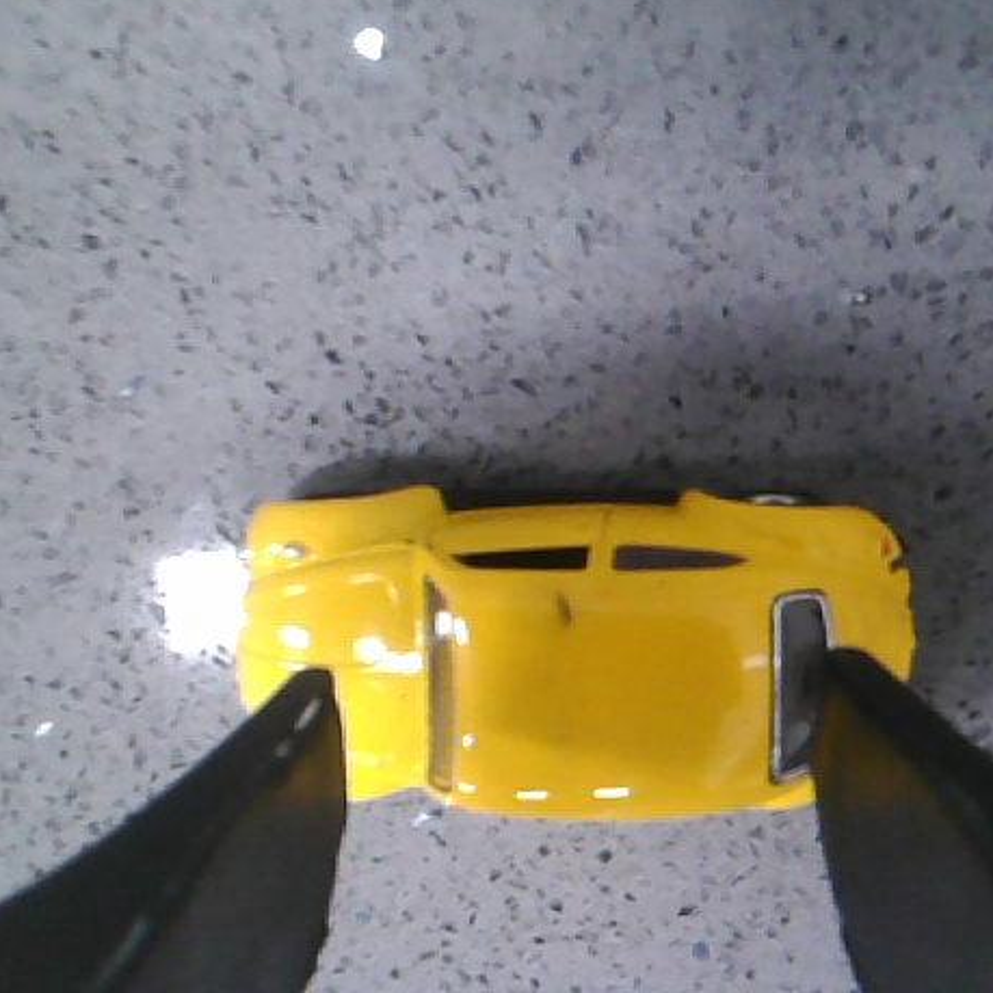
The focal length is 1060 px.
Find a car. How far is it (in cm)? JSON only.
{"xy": [546, 658], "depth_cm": 14.3}
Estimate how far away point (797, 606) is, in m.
0.147
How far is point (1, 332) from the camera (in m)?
0.181
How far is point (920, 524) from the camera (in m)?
0.174
